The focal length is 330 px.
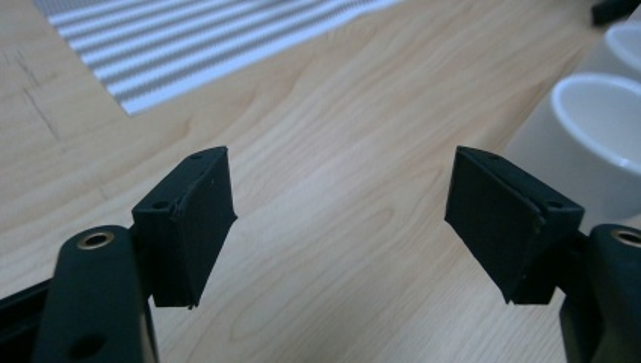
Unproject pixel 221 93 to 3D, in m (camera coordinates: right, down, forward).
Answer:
(-0.068, -0.061, 0.227)

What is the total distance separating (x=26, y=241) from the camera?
0.501 feet

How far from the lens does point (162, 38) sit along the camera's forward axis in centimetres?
26.1

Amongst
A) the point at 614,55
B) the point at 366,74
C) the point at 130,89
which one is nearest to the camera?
the point at 614,55

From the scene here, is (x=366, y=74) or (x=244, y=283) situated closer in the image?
(x=244, y=283)

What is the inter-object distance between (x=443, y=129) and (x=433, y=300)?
0.12 m

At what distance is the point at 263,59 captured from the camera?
0.837 ft

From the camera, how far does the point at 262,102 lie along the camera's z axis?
22.5 cm

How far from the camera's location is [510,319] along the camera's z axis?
0.15 metres

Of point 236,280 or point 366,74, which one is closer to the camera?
point 236,280

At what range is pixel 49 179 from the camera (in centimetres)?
17.4

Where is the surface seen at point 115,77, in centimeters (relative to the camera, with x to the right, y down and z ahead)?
(-14.2, -7.2, 22.7)

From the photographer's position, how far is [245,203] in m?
0.18

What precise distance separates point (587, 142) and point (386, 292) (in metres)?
0.10

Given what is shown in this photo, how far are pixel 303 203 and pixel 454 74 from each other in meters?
0.18

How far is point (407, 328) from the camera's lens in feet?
0.47

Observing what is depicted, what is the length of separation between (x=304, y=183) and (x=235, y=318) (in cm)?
7.9

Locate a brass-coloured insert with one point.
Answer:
(94, 241)
